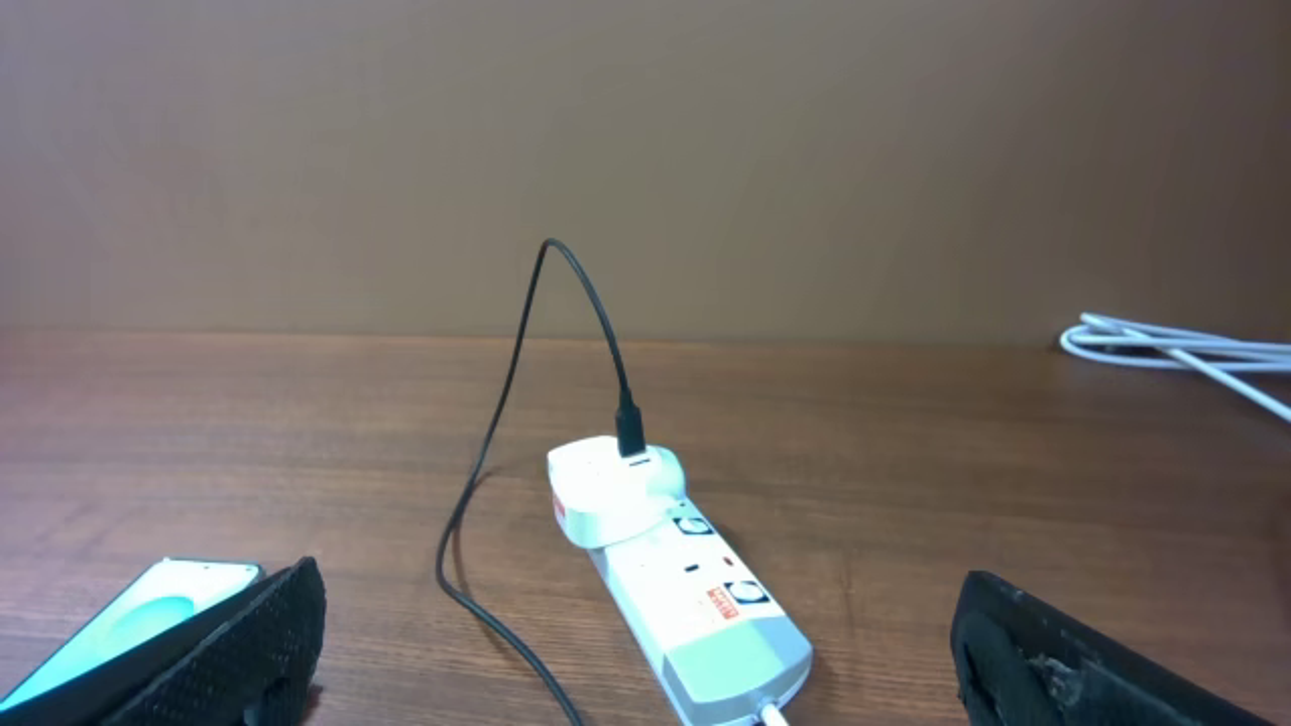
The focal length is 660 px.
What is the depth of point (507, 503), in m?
0.421
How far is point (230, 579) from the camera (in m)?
0.349
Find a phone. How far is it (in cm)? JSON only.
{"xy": [182, 585], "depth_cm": 34.7}
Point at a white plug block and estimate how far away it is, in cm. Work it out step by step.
Location: (616, 493)
Edge pixels: (552, 506), (679, 464)
Span in pixels = √((679 − 552)² + (506 − 464)²) = 134 px
Actual span ≈ 7.1 cm
Depth = focal length × actual span ÷ span in pixels = 660 × 7.1 ÷ 134 = 35.0 cm
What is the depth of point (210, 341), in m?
0.679
